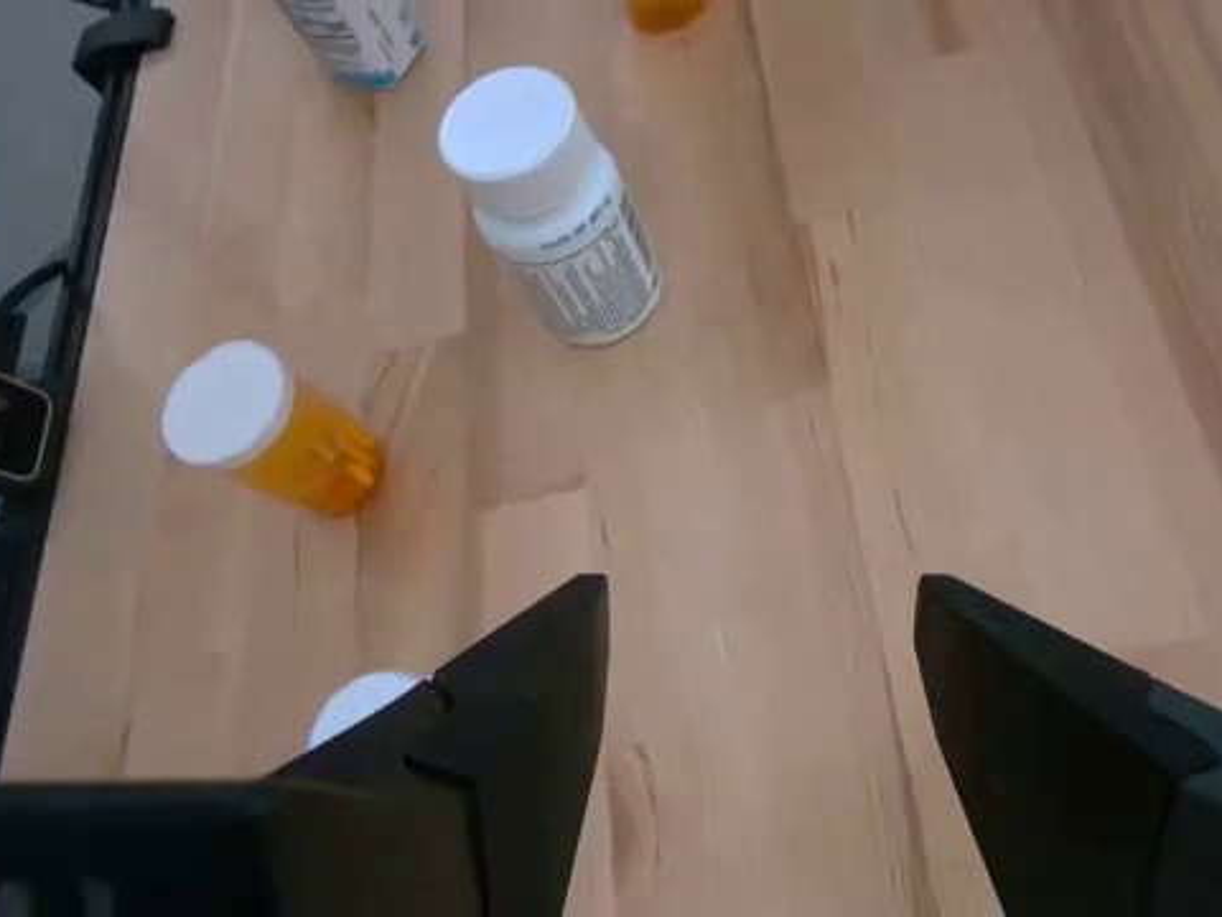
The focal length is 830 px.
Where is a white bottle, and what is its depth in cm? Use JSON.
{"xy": [528, 156], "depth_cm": 23.9}
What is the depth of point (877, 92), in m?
0.34
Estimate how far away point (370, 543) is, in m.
0.31
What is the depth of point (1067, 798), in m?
0.07
